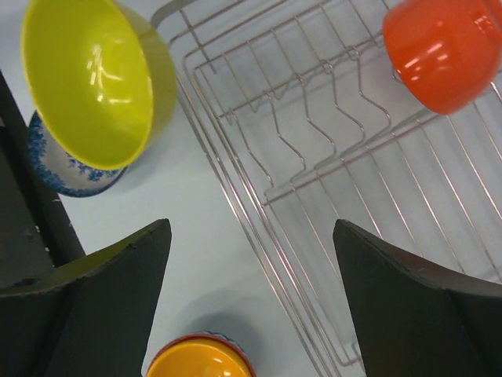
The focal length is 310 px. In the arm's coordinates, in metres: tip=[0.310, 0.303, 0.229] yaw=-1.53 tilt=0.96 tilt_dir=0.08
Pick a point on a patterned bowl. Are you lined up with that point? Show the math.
Patterned bowl: at (72, 178)
Spot straight below the gripper: (263, 215)
Error right in the image ≈ -0.211 m
Error up in the image ≈ 0.043 m
Image right, in the arm's axes = (cos(yaw), sin(yaw)) = (cos(-1.53), sin(-1.53)) = (0.041, -0.999)
Image up, in the arm's axes = (-sin(yaw), cos(yaw)) = (0.999, 0.041)
Move = error right × image right + error up × image up = -0.211 × (0.041, -0.999) + 0.043 × (0.999, 0.041) = (0.034, 0.213) m
New position = tip + move = (0.310, 0.303) + (0.034, 0.213) = (0.344, 0.516) m
Distance to move = √(0.034² + 0.213²) = 0.216 m
Lined up (within 0.02 m)? 0.216 ≥ 0.02, so no
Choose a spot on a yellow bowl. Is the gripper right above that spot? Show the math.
Yellow bowl: at (98, 64)
Spot straight below the gripper: (263, 215)
Error right in the image ≈ -0.124 m
Error up in the image ≈ 0.121 m
Image right, in the arm's axes = (cos(yaw), sin(yaw)) = (cos(-1.53), sin(-1.53)) = (0.041, -0.999)
Image up, in the arm's axes = (-sin(yaw), cos(yaw)) = (0.999, 0.041)
Move = error right × image right + error up × image up = -0.124 × (0.041, -0.999) + 0.121 × (0.999, 0.041) = (0.116, 0.129) m
New position = tip + move = (0.310, 0.303) + (0.116, 0.129) = (0.426, 0.432) m
Distance to move = √(0.116² + 0.129²) = 0.173 m
Lined up (within 0.02 m)? 0.173 ≥ 0.02, so no
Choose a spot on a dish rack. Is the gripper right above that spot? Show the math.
Dish rack: at (312, 133)
Spot straight below the gripper: (263, 215)
Error right in the image ≈ 0.058 m
Error up in the image ≈ 0.095 m
Image right, in the arm's axes = (cos(yaw), sin(yaw)) = (cos(-1.53), sin(-1.53)) = (0.041, -0.999)
Image up, in the arm's axes = (-sin(yaw), cos(yaw)) = (0.999, 0.041)
Move = error right × image right + error up × image up = 0.058 × (0.041, -0.999) + 0.095 × (0.999, 0.041) = (0.097, -0.054) m
New position = tip + move = (0.310, 0.303) + (0.097, -0.054) = (0.407, 0.249) m
Distance to move = √(0.097² + (-0.054)²) = 0.111 m
Lined up (within 0.02 m)? 0.111 ≥ 0.02, so no
